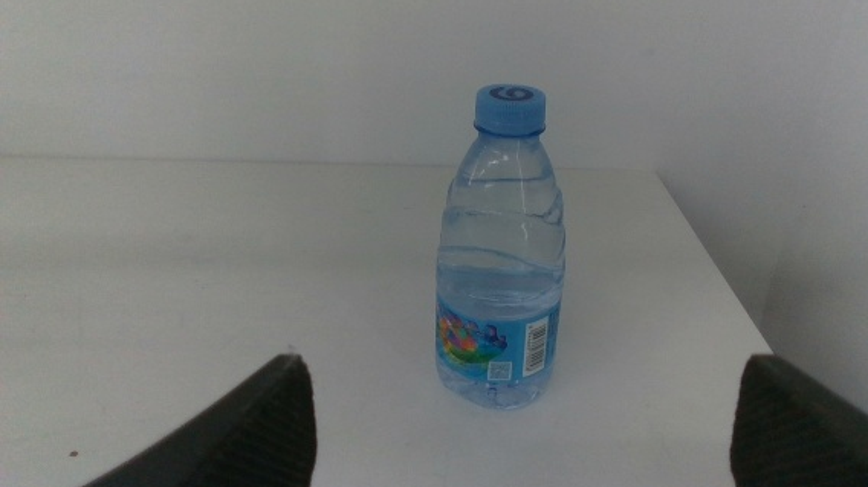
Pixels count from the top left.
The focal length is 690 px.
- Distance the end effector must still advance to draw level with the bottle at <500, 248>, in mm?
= 201
